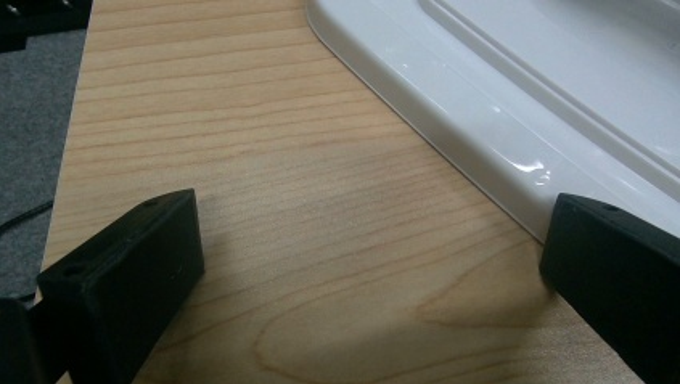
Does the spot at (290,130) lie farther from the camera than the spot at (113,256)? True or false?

true

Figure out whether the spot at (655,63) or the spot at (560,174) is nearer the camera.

spot at (560,174)

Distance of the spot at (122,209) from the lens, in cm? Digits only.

10.5

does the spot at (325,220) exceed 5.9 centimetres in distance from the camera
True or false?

true

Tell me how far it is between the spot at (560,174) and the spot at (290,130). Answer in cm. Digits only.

8.5

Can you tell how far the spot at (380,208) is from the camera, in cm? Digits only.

10.8

